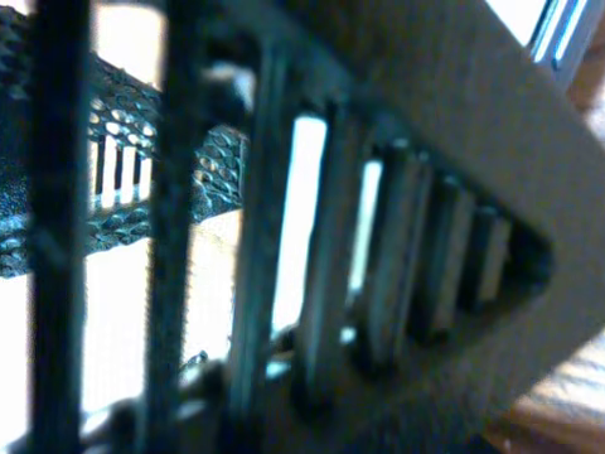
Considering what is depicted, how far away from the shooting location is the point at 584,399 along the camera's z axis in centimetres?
7.1

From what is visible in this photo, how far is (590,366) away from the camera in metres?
0.07

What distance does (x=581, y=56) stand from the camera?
71 millimetres

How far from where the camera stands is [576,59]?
0.07 meters
